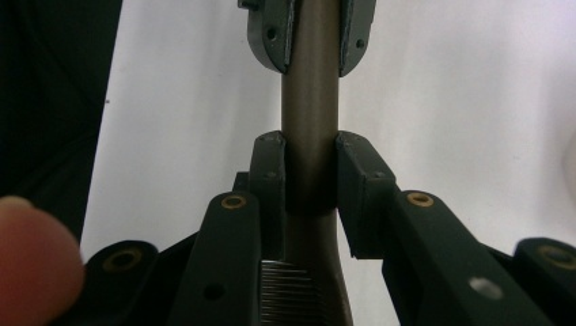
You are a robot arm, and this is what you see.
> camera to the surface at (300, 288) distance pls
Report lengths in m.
0.09 m
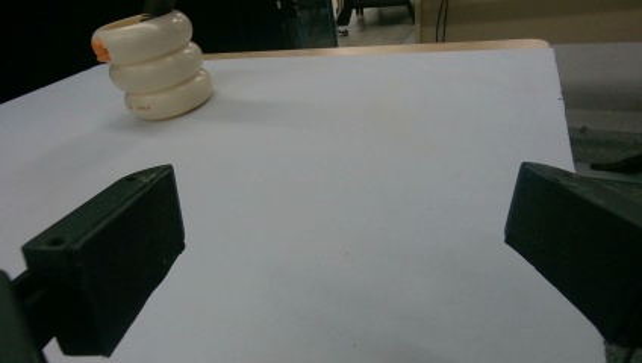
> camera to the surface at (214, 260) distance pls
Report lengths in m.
0.18 m
